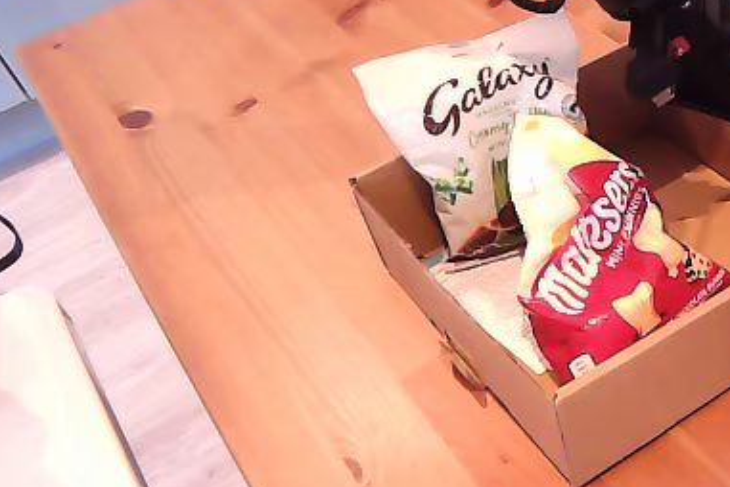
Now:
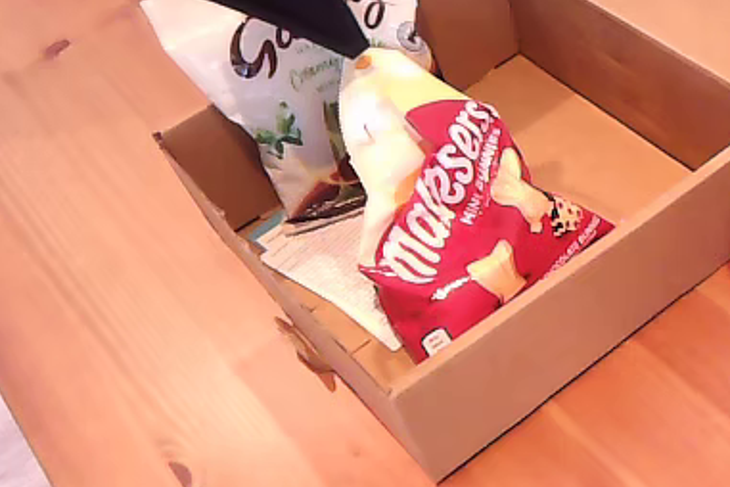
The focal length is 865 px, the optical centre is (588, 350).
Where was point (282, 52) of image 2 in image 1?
[465, 115]
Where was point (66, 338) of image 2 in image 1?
[254, 348]
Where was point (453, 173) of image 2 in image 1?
[603, 222]
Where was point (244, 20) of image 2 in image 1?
[437, 86]
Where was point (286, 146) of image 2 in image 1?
[458, 194]
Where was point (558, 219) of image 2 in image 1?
[691, 267]
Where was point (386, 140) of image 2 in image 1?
[548, 192]
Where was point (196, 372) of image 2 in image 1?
[366, 384]
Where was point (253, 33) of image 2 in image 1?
[444, 98]
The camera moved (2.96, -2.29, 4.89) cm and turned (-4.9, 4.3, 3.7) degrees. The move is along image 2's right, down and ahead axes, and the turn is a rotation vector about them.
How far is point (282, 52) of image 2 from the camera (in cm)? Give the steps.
Match in image 1: (465, 115)
Lens distortion: small
With the camera's turn undone = (465, 115) rotated by (4.9, -4.3, -3.7) degrees = (375, 40)
Shift in x = 375 − 282 = 93 px
Pixels from centre = 375 − 588 = -213 px
Depth = (focal length × move right − pixels from centre × move ahead) / shift = (865 × 2.96 − (-213) × 4.89) / 93 = (2560.4 − (-1041.57)) / 93 = 3601.97 / 93 = 38.7 cm
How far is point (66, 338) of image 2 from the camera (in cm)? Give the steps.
Match in image 1: (254, 348)
Lens distortion: small
With the camera's turn undone = (254, 348) rotated by (4.9, -4.3, -3.7) degrees = (174, 297)
Shift in x = 174 − 66 = 108 px
Pixels from centre = 174 − 588 = -414 px
Depth = (focal length × move right − pixels from centre × move ahead) / shift = (865 × 2.96 − (-414) × 4.89) / 108 = (2560.4 − (-2024.46)) / 108 = 4584.86 / 108 = 42.5 cm
